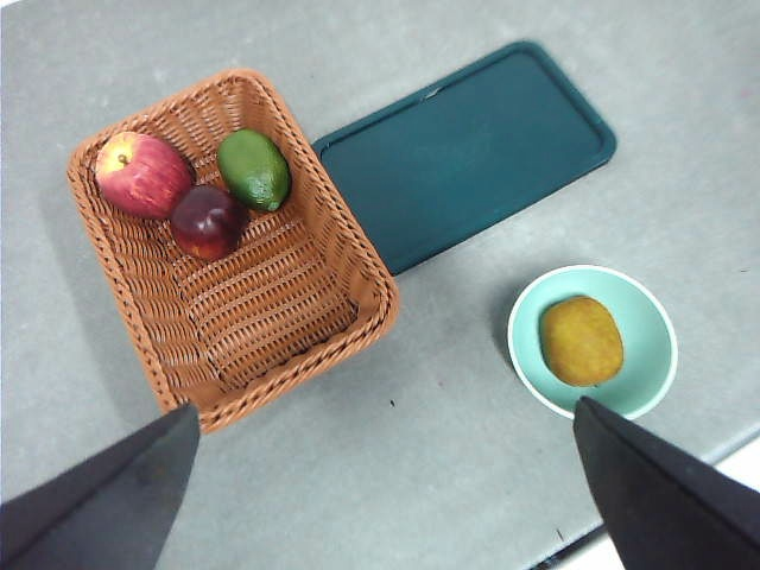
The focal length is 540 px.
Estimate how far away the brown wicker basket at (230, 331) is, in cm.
43.0
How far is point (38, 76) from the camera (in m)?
0.60
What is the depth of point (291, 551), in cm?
41.5
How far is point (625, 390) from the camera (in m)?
0.42
